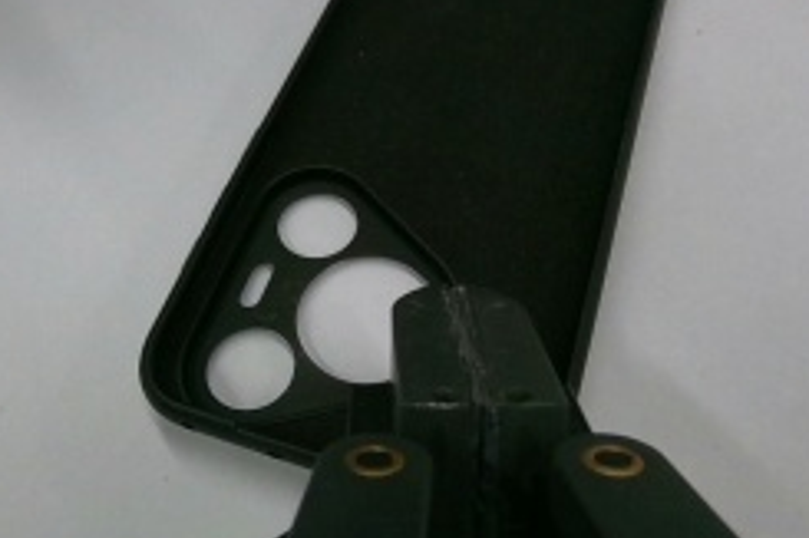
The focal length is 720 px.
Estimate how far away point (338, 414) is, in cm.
13.8
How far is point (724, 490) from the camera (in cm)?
12.8
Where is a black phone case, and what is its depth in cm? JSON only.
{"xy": [454, 113], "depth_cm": 17.1}
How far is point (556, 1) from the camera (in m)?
0.187
